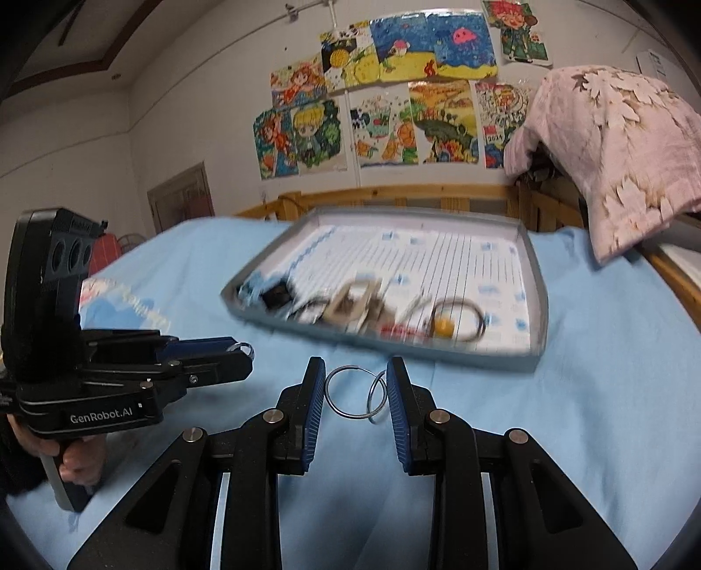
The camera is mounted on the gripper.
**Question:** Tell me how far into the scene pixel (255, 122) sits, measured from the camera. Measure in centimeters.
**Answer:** 113.2 centimeters

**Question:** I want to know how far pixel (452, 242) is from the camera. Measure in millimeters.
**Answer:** 357 millimeters

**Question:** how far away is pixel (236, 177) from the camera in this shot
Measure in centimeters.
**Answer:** 133.7 centimeters

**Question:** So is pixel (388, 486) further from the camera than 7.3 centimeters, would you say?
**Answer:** yes

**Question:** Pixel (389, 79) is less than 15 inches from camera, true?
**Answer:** no

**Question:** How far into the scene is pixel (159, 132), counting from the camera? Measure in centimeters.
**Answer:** 137.5 centimeters

